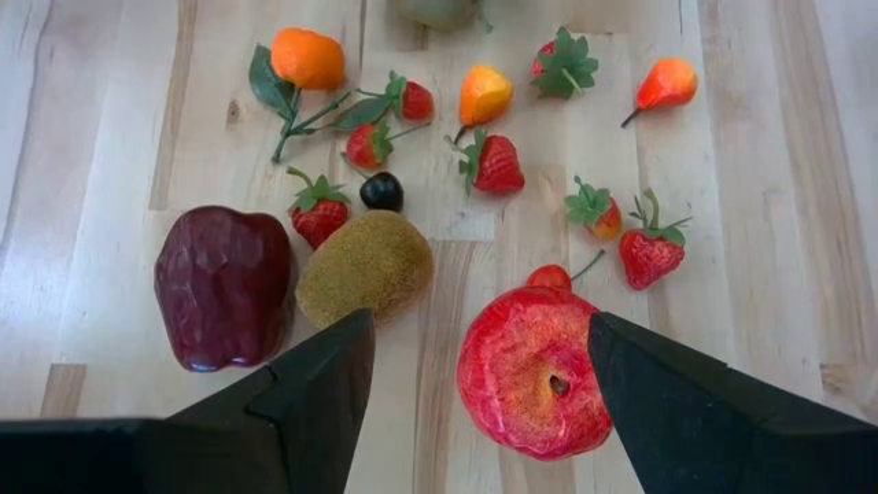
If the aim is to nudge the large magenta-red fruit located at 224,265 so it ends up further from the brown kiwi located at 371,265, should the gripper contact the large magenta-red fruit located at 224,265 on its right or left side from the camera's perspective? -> right
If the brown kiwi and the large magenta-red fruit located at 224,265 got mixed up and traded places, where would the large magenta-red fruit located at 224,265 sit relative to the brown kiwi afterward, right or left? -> right
